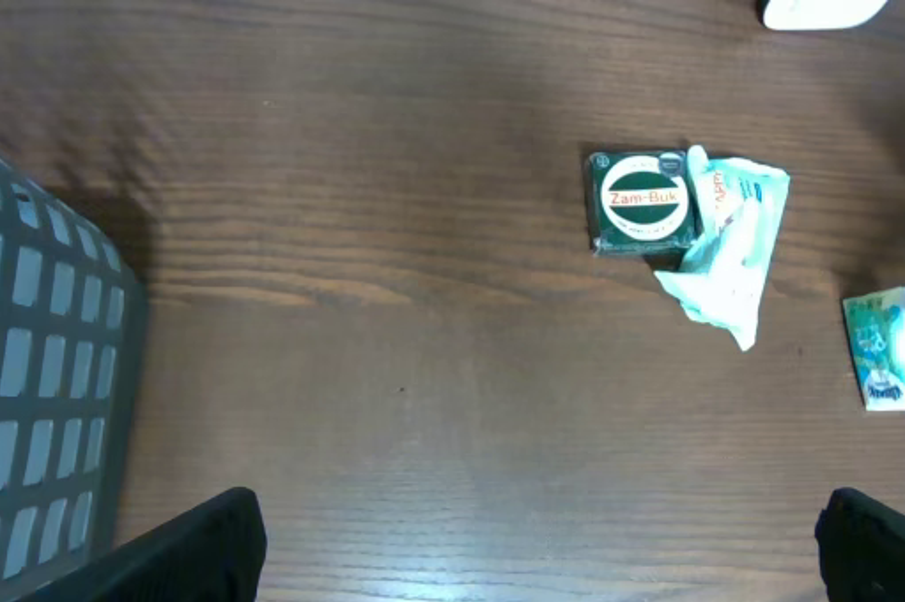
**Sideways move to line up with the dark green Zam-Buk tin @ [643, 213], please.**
right 2.7 inches

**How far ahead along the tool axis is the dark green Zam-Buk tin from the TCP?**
11.1 inches

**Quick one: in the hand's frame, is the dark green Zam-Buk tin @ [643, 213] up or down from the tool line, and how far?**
down 1.0 inches

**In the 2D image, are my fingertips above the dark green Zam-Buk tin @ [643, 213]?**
no

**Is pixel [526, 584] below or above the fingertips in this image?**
below

